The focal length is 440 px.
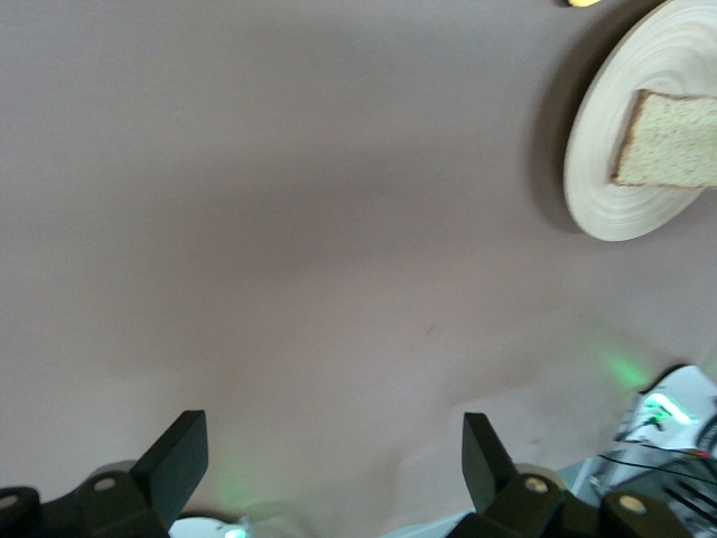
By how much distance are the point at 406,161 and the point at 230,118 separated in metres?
0.19

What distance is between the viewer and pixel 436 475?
0.81 meters

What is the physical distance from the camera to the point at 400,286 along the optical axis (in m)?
0.56

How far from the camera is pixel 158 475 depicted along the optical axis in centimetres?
11.6

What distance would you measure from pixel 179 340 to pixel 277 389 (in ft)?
0.48

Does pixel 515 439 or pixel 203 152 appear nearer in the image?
pixel 203 152

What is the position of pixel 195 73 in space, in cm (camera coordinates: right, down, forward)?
(-14.0, -16.8, 36.2)

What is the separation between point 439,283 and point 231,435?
13.58 inches

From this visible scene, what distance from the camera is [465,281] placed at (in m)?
0.60

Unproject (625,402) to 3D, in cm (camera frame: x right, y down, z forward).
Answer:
(58.7, 28.7, 95.9)

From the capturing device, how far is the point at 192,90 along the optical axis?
14.47 inches

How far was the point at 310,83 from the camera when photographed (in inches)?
15.75

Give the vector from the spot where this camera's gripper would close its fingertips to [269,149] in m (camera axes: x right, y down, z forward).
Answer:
(-0.078, -0.181, 0.251)

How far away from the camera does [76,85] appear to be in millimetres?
337

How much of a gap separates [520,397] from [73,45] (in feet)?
2.61

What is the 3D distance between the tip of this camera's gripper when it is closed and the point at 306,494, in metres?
0.62

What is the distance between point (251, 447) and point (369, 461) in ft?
0.70

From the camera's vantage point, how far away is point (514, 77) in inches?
18.64

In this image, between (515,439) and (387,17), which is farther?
(515,439)

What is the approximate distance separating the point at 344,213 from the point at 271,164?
9.7 cm

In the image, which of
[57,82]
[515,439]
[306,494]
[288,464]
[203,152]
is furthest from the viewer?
[515,439]

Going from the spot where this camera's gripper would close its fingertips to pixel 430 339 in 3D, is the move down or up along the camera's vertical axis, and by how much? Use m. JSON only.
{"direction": "down", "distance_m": 0.032}

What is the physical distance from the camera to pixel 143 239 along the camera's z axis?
1.356 feet

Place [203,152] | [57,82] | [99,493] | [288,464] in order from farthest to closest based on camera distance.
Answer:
1. [288,464]
2. [203,152]
3. [57,82]
4. [99,493]

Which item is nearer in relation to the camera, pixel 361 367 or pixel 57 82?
pixel 57 82

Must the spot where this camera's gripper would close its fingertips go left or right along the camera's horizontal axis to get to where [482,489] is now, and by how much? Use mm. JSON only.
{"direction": "right", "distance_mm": 45}

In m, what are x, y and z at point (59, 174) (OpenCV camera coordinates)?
(-0.254, -0.084, 0.362)
